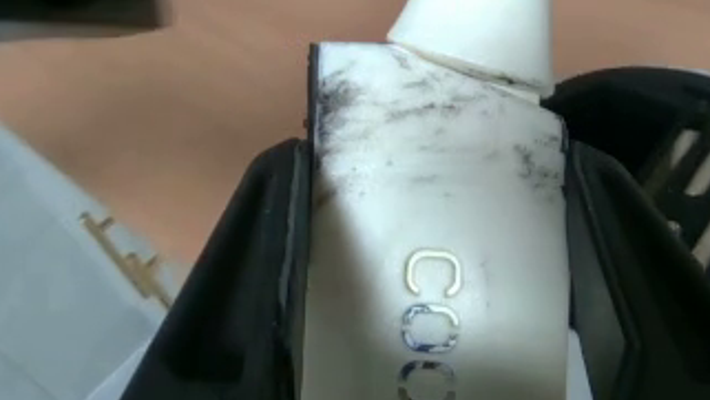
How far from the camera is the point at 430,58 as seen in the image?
178 millimetres

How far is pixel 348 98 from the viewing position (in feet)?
0.567

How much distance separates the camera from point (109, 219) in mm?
573

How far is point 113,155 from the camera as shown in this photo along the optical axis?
2.056ft

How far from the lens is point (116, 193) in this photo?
0.595 meters

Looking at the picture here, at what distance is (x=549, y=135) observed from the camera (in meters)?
0.167
